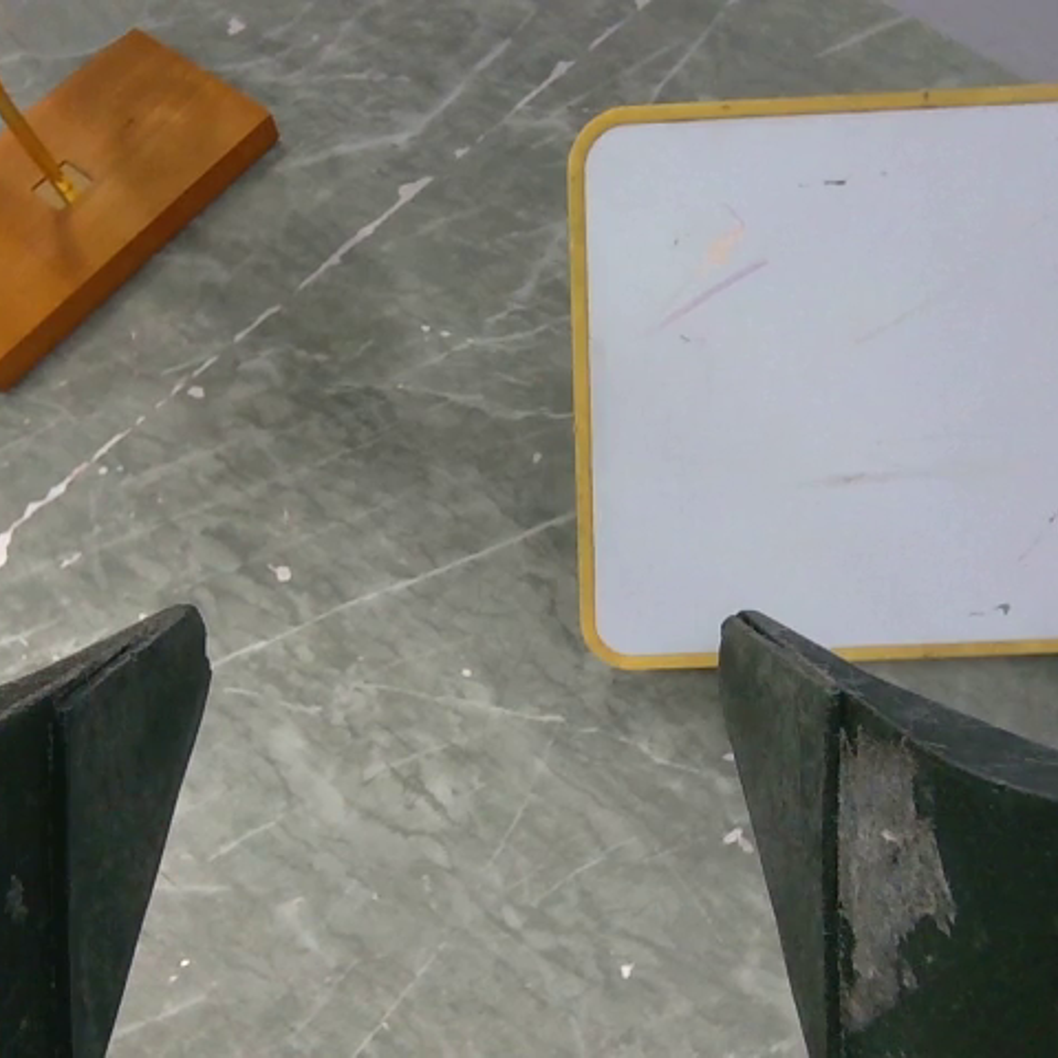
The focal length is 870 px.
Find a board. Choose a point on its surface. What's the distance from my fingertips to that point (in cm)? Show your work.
Where the fingertips would meet: pixel (476, 620), depth ≈ 14.9 cm
Board: pixel (878, 325), depth ≈ 31.7 cm
Forward = object depth − fingertip depth = 31.7 − 14.9 = 16.8 cm
Right of the fingertips ≈ 14.4 cm
Down from the fingertips ≈ -8.9 cm
Total distance = √(forward² + right² + down²) = √(16.8² + 14.4² + (-8.9)²) = 23.8 cm
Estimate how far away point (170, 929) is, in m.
0.350
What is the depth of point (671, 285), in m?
0.315
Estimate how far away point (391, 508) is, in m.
0.411
